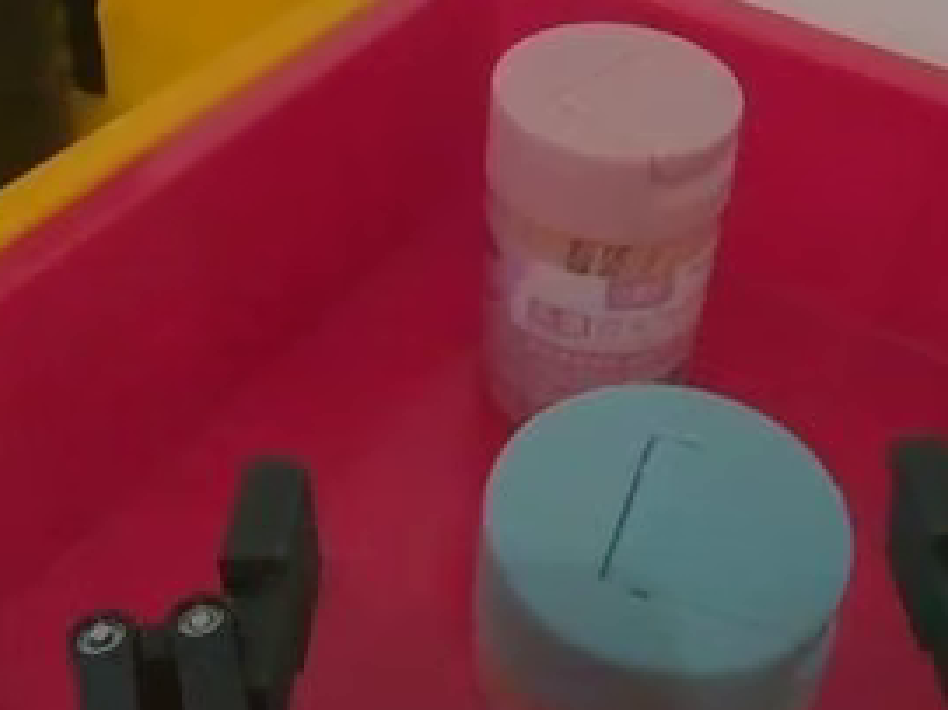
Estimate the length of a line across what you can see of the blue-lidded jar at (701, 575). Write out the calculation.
Actual size ~ 4.7 cm
Edges: (480, 575), (848, 575)
Size in pixels = 848 - 480 = 368 px
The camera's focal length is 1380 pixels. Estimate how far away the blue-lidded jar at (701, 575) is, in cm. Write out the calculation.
Distance = focal length * actual size / size in pixels = 1380 * 4.7 / 368 = 17.6 cm
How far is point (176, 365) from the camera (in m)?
0.279
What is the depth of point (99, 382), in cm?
25.9
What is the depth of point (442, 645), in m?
0.260
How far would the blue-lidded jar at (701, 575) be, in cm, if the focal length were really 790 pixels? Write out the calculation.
Distance = focal length * actual size / size in pixels = 790 * 4.7 / 368 = 10.1 cm
